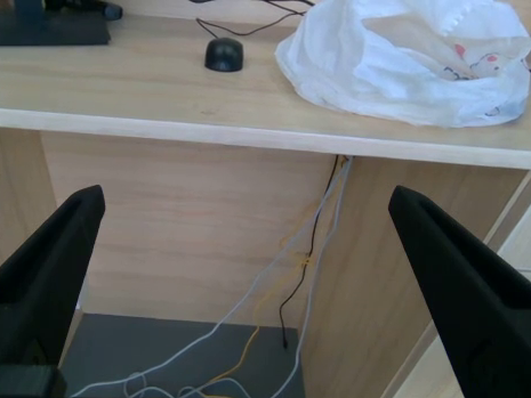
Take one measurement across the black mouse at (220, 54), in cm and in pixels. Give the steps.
Actual size ~ 5.0 cm
Endpoints: (206, 54), (242, 54)
Apparent size = 242 - 206 = 36 px
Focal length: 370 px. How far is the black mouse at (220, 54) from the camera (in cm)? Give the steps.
Depth = focal length * actual size / apparent size = 370 * 5.0 / 36 = 51.4 cm
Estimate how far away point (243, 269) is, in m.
1.199
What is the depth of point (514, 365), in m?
0.075
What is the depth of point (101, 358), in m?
1.255
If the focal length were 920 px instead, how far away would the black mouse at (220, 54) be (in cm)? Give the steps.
Depth = focal length * actual size / apparent size = 920 * 5.0 / 36 = 127.8 cm
